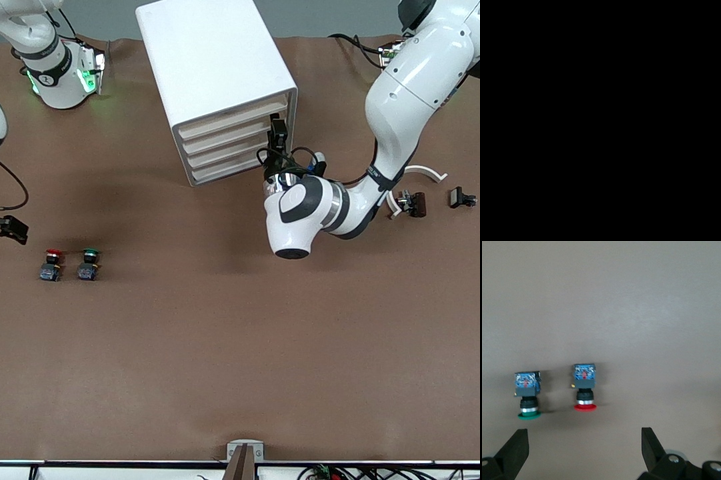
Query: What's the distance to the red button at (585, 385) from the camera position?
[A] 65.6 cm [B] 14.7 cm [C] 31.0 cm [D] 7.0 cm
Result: [C] 31.0 cm
